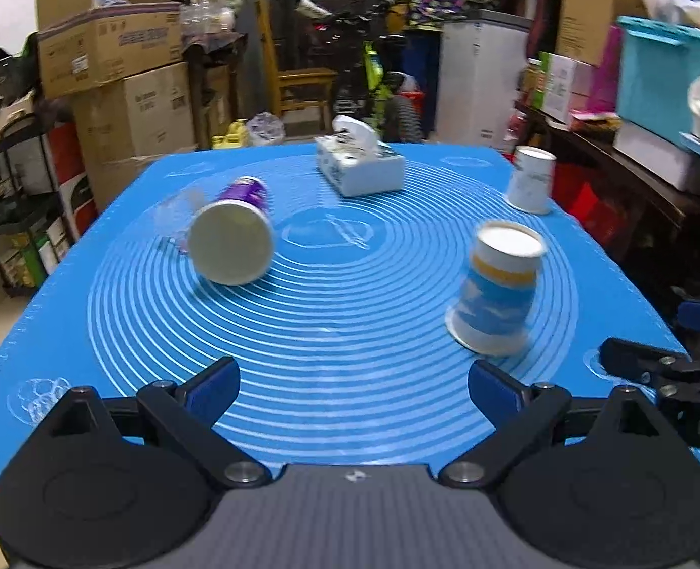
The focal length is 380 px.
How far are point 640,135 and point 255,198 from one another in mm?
869

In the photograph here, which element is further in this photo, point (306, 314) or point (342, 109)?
point (342, 109)

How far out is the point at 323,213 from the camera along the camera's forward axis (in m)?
0.450

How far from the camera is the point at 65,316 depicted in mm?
293

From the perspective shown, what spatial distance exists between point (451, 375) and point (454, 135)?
1.719m

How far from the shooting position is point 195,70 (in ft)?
3.758

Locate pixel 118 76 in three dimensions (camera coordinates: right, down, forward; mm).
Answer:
(-650, -570, 781)

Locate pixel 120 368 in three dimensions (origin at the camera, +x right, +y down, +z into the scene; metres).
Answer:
(-0.181, 0.067, 0.252)

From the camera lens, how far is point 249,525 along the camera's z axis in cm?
4.7

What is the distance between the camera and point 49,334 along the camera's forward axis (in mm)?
273

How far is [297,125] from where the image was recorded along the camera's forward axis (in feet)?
7.863

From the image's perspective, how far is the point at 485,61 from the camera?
4.172ft

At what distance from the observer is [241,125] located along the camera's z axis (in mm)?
1731

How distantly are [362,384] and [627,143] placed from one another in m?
0.903

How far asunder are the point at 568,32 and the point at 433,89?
121.3cm

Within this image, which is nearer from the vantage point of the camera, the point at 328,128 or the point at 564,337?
the point at 564,337

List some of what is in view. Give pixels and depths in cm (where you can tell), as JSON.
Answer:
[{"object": "purple cup", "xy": [235, 236], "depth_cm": 31.1}, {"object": "clear plastic cup", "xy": [175, 211]}]

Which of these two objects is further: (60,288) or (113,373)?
(60,288)
